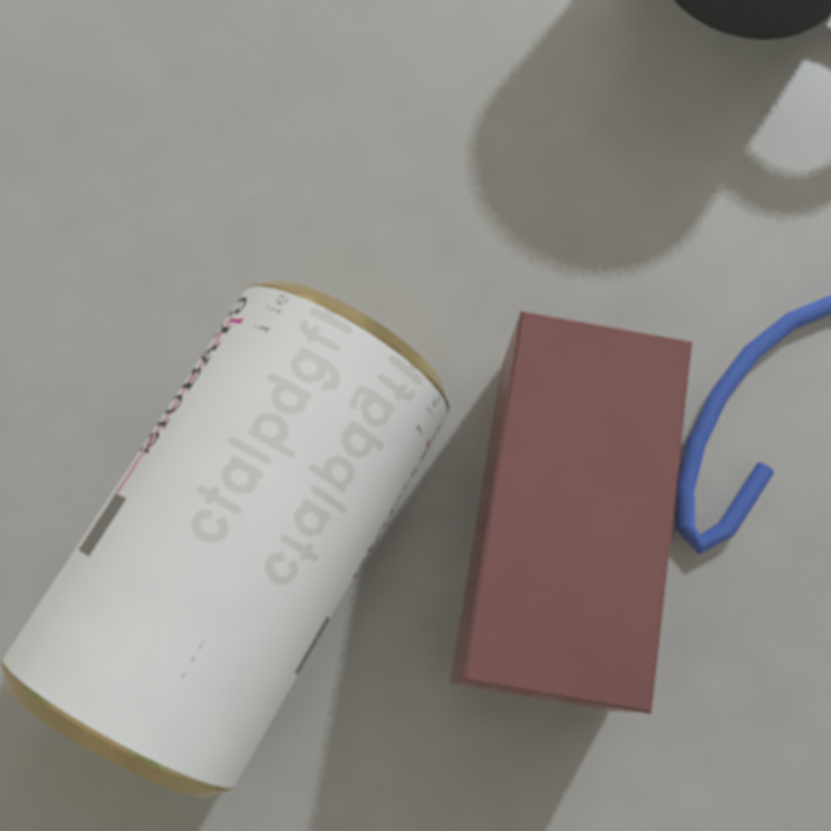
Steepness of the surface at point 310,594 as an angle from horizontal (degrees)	57
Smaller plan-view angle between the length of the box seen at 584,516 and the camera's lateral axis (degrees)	80
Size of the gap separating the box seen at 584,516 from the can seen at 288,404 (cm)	1.4
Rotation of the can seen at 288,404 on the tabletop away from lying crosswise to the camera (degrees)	61
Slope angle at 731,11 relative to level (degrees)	90
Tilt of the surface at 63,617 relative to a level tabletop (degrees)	37
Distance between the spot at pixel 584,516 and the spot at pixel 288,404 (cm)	8.1
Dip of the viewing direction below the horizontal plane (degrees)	75
